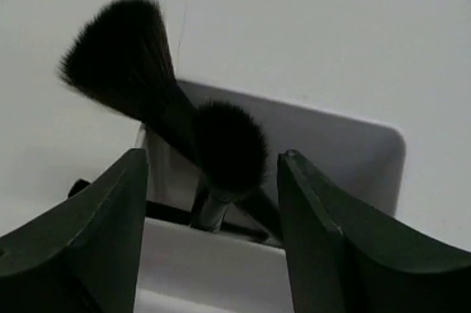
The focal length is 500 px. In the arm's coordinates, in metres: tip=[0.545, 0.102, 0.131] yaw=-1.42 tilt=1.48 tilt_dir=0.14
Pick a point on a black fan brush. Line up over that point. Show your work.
Black fan brush: at (119, 65)
Where the gripper would land: (206, 206)
Gap right in the picture ≈ -0.030 m
Gap up in the picture ≈ 0.028 m
Picture right, in the arm's axes = (cos(yaw), sin(yaw)) = (cos(-1.42), sin(-1.42)) = (0.150, -0.989)
Picture up, in the arm's axes = (-sin(yaw), cos(yaw)) = (0.989, 0.150)
Move = gap right · picture right + gap up · picture up = -0.030 · (0.150, -0.989) + 0.028 · (0.989, 0.150) = (0.023, 0.034) m
New position = tip + move = (0.545, 0.102) + (0.023, 0.034) = (0.568, 0.136) m
Distance to move = √(0.023² + 0.034²) = 0.041 m
Already lined up (within 0.02 m)? 0.041 ≥ 0.02, so no
